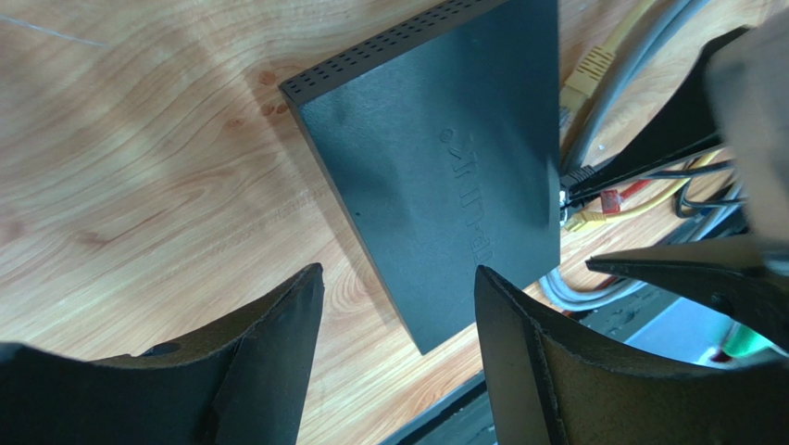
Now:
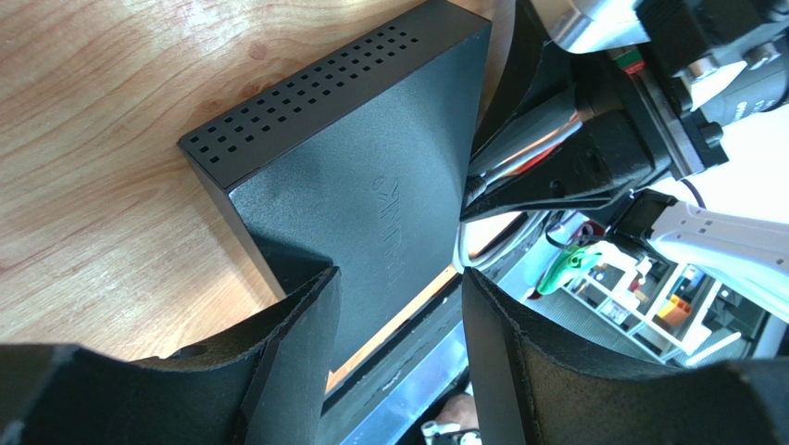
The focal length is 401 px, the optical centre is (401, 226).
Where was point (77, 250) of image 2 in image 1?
[153, 232]
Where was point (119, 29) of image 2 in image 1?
[162, 68]
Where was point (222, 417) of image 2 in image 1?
on the gripper
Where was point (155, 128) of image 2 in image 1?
[197, 140]
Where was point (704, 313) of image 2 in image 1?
out of view
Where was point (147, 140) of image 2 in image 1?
[193, 149]
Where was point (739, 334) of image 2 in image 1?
out of view
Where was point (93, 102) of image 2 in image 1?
[151, 121]
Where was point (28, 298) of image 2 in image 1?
[125, 265]
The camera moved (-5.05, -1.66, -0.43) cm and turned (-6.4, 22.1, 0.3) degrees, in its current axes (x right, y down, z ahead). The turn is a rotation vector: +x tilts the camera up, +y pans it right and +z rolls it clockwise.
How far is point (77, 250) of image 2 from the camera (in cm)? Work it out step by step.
In image 1: (153, 232)
Lens distortion: small
Corrected for the turn = (153, 232) rotated by (6.4, -22.1, -0.3) degrees = (-150, 182)
Shift in x = -150 - 77 = -227 px
Pixels from centre = -150 - 401 = -551 px
Depth = (focal length * move right - pixels from centre * move ahead) / shift = (401 * (-5.05) - (-551) * (-0.43)) / (-227) = (-2025.05 - 236.93) / (-227) = -2261.98 / (-227) = 10.0 cm
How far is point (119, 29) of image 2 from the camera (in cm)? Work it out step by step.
In image 1: (162, 68)
Lens distortion: small
Corrected for the turn = (162, 68) rotated by (6.4, -22.1, -0.3) degrees = (-164, -71)
Shift in x = -164 - 119 = -283 px
Pixels from centre = -164 - 401 = -565 px
Depth = (focal length * move right - pixels from centre * move ahead) / shift = (401 * (-5.05) - (-565) * (-0.43)) / (-283) = (-2025.05 - 242.95) / (-283) = -2268 / (-283) = 8.0 cm
